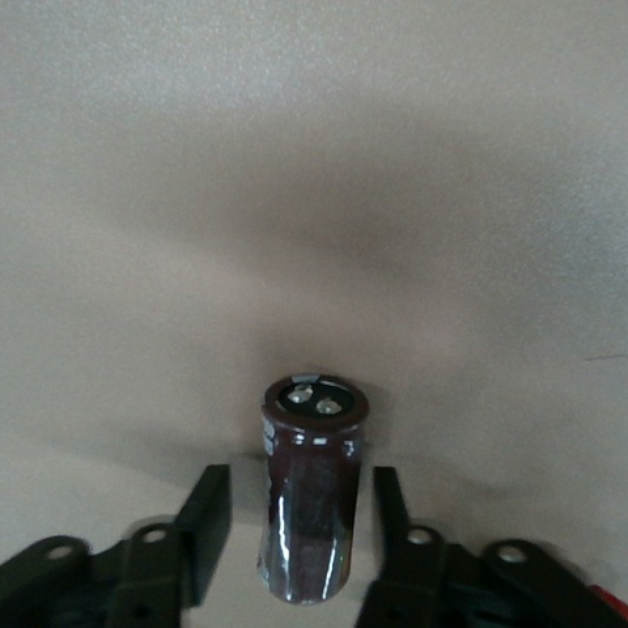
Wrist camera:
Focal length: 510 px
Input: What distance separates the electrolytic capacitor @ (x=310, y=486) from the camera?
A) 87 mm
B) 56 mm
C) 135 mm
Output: C
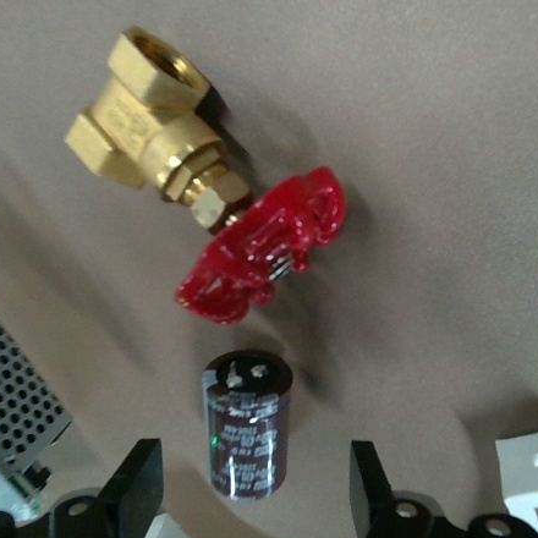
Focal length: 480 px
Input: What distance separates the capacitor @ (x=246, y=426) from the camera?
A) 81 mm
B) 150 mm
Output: B
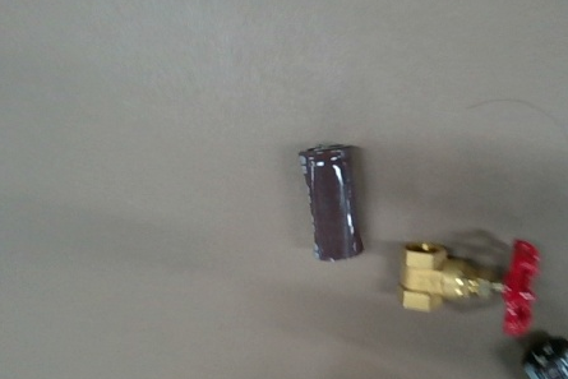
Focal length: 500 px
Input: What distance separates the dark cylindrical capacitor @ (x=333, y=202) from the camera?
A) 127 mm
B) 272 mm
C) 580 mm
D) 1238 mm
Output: B
